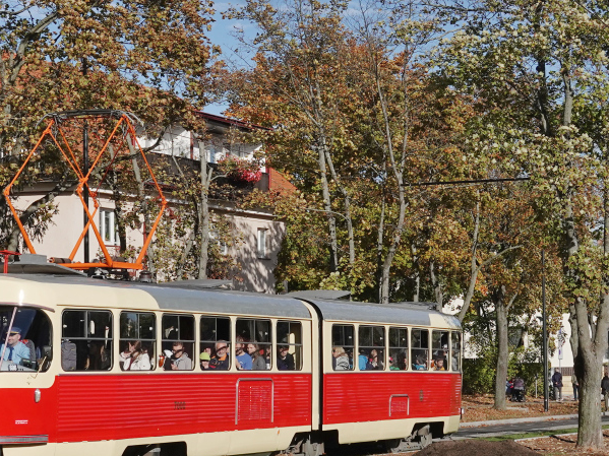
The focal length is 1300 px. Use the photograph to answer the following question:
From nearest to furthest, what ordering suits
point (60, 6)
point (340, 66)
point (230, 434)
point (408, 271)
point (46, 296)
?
1. point (46, 296)
2. point (230, 434)
3. point (60, 6)
4. point (340, 66)
5. point (408, 271)

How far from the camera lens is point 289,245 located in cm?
4659

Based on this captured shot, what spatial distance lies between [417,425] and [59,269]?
11.3 meters

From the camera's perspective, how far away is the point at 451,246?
42.1 metres

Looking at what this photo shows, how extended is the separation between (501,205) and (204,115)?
386 inches

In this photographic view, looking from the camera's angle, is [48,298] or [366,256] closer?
[48,298]

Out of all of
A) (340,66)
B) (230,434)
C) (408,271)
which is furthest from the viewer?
(408,271)

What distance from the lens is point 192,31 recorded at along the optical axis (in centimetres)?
3063

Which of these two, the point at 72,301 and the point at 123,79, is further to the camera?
the point at 123,79

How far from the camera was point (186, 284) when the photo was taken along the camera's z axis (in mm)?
20643

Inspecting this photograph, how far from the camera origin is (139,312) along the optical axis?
18.8 metres

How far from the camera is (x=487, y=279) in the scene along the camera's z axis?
46.8 m

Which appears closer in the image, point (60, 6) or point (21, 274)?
point (21, 274)

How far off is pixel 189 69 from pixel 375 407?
987 cm

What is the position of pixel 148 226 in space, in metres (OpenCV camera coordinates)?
(-4.25, -0.03, 35.49)

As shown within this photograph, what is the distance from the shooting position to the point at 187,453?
65.3ft

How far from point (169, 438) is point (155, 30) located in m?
12.5

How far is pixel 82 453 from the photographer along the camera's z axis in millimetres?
17591

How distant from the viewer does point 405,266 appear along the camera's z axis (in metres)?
42.3

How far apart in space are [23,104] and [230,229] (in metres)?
14.7

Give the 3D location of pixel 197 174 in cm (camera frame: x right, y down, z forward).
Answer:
(-318, -160, 3870)

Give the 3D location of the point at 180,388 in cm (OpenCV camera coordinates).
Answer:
(-187, 241, 1966)

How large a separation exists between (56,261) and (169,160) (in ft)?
65.1
